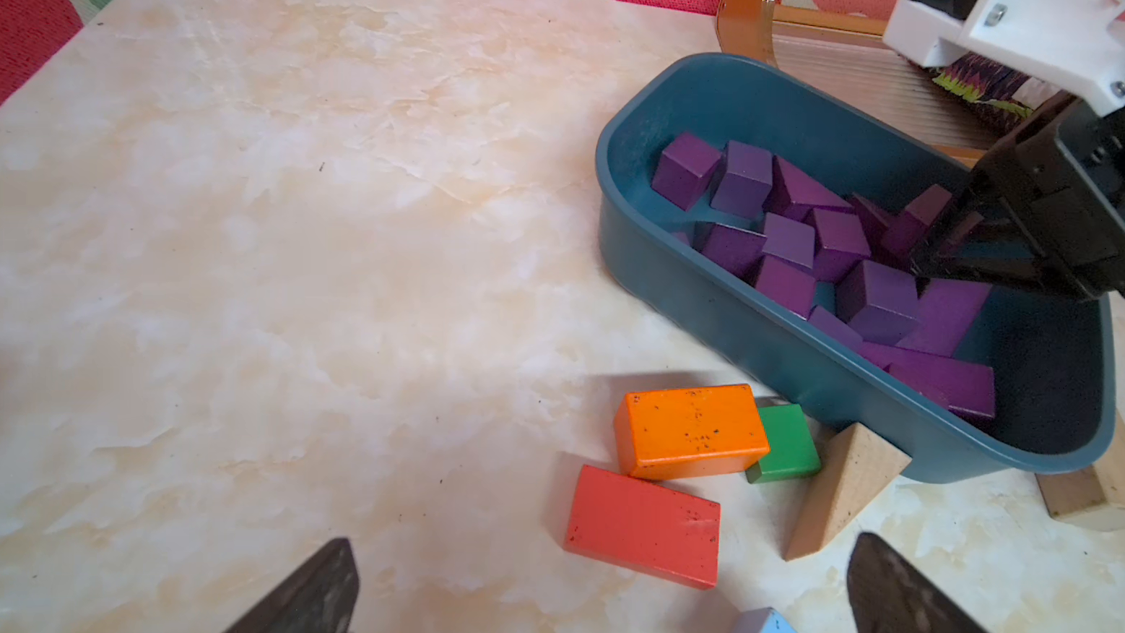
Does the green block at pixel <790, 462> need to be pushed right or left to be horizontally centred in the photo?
left
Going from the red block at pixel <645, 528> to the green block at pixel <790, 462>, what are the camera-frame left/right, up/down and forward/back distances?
6.6 centimeters right, then 1.6 centimeters up, then 2.3 centimeters forward
